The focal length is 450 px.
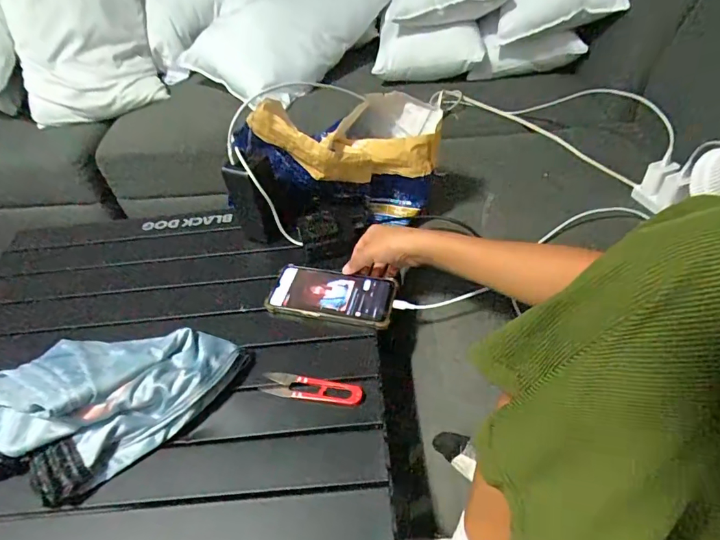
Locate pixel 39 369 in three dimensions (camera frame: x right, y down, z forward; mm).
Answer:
(-355, 110, 495)

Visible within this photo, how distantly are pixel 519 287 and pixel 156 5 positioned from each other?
119.8cm

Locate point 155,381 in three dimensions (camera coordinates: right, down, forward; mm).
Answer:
(-222, 121, 485)

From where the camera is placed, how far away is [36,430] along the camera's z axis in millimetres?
456

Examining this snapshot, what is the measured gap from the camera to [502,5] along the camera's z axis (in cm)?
98.2

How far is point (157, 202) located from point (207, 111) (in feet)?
1.243

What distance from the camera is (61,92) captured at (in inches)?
42.95

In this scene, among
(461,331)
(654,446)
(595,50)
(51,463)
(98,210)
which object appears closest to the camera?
(654,446)

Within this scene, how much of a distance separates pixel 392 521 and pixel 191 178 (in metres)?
0.900

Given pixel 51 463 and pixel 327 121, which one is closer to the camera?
pixel 51 463

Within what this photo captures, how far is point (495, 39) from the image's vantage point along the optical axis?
103.9cm

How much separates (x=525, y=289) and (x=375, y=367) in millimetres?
192

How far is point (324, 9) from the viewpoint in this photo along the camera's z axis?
3.737 ft

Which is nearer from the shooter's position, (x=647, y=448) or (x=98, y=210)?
(x=647, y=448)

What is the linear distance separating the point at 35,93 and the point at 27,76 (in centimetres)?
4.2

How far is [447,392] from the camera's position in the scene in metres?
0.560

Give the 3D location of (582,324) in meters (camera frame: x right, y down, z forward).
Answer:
(0.124, 0.031, 0.249)

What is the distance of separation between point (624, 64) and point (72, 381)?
4.178ft

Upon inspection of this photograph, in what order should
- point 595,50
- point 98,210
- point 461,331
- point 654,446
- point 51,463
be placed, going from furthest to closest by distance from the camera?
point 98,210 > point 595,50 > point 461,331 > point 51,463 > point 654,446

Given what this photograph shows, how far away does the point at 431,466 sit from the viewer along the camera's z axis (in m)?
0.528

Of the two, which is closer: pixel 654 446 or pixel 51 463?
pixel 654 446

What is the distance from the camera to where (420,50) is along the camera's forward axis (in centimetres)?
106.6

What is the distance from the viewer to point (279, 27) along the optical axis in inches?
43.20
